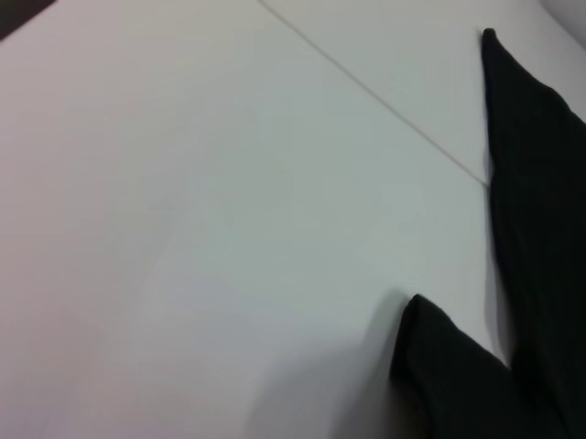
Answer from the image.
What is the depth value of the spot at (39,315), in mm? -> 170
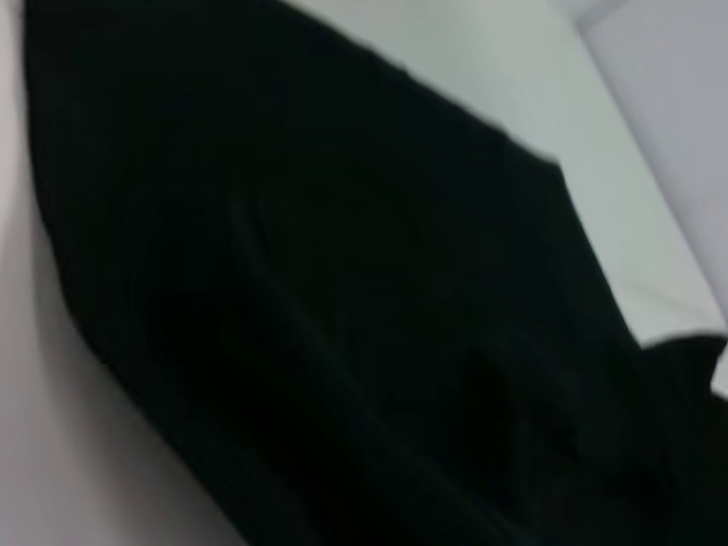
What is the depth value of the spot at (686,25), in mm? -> 1012
